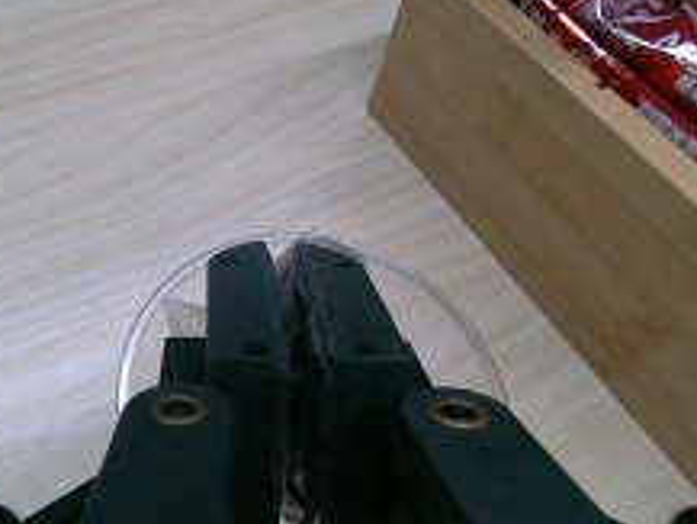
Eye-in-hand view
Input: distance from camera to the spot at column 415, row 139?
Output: 29.2 centimetres.
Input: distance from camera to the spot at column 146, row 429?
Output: 6.8 centimetres.
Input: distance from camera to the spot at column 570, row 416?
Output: 24.6 centimetres.
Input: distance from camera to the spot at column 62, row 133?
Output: 27.0 centimetres.
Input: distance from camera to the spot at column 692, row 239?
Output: 21.0 centimetres.
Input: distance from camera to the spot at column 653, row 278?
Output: 22.4 centimetres.
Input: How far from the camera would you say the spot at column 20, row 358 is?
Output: 21.2 centimetres.
